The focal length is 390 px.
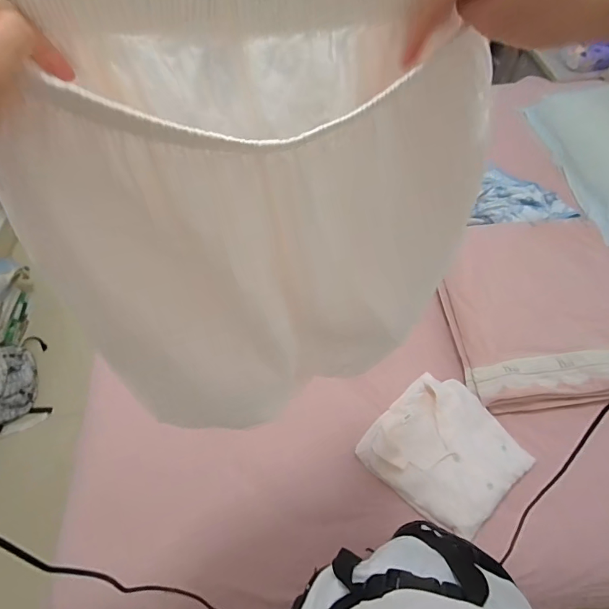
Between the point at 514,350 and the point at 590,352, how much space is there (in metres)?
0.170

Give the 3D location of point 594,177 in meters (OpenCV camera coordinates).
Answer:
(1.066, -0.468, 1.416)

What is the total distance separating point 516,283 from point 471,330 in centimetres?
23.4

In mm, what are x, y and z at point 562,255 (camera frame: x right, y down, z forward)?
(793, -151, 1182)

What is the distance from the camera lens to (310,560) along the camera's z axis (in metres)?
0.812

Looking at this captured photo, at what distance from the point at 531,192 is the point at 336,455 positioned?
1149mm

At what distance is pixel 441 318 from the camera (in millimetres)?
1089

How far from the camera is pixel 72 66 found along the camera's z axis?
0.761 ft

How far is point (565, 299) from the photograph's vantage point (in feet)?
3.654

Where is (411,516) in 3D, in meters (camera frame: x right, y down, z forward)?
(0.231, 0.459, 0.834)

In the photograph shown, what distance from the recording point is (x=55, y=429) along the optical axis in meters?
1.554

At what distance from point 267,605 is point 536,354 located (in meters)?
0.899

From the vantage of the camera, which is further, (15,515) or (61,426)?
(61,426)

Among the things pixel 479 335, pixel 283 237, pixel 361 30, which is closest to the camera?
pixel 361 30

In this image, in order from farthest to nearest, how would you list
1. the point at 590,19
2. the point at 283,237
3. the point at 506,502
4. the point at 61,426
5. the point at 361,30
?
the point at 61,426
the point at 506,502
the point at 283,237
the point at 361,30
the point at 590,19

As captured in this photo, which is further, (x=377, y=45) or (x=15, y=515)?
(x=15, y=515)

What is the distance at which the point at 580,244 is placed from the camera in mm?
1202

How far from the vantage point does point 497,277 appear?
1.134 metres

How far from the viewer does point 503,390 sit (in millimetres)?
932

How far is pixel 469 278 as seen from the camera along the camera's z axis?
1.120 m

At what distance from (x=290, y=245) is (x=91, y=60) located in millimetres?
180

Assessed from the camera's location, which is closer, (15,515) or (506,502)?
(506,502)

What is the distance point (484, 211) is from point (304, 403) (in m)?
0.948
